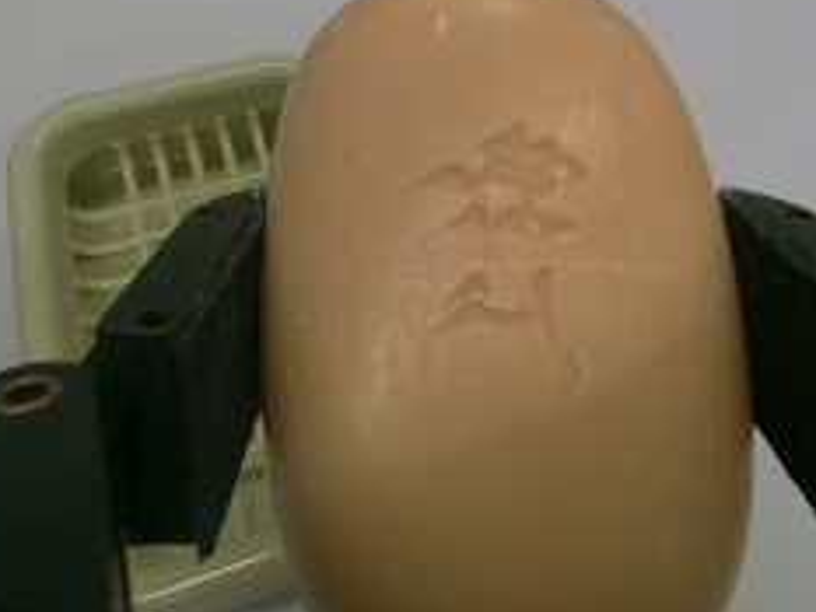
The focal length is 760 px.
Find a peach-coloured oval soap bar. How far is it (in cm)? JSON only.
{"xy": [509, 421], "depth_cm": 7.1}
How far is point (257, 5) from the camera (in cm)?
25.1
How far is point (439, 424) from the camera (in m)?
0.071
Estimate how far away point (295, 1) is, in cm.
25.3
